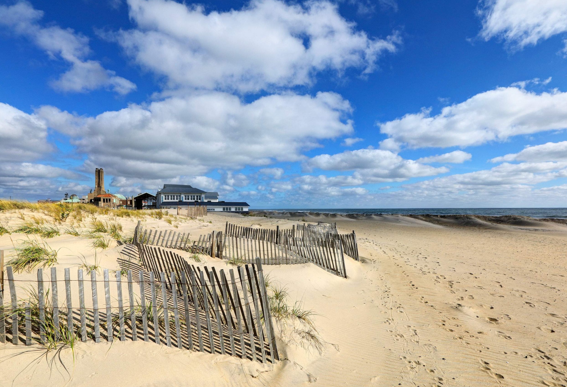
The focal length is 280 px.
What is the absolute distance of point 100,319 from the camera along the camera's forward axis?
432 centimetres

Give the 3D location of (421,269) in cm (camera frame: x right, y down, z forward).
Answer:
(563, 312, 1129)

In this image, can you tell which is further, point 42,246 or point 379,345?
point 42,246

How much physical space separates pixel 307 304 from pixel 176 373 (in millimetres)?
3665

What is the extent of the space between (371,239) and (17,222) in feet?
66.6

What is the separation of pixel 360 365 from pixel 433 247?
15128 mm

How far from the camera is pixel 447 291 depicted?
8.48 m

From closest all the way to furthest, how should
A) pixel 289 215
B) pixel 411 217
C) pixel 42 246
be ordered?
pixel 42 246, pixel 411 217, pixel 289 215

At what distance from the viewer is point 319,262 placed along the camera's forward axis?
397 inches

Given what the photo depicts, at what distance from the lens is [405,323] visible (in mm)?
6149

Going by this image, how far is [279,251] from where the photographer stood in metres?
10.7

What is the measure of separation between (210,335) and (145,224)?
55.2ft

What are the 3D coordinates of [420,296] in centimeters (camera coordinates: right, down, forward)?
(394, 297, 800)

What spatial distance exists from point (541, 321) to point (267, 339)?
6474 millimetres

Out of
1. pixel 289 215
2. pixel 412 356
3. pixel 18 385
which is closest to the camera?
pixel 18 385

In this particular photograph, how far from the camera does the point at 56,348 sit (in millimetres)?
3559

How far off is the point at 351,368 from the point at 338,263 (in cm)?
589

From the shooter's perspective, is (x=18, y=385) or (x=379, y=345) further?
(x=379, y=345)

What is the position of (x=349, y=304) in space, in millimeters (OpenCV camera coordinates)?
(1734, 2909, 7235)

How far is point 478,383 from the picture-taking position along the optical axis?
4148 millimetres

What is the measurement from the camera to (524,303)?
750cm

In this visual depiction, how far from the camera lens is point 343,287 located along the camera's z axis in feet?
28.8

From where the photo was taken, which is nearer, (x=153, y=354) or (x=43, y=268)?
(x=153, y=354)
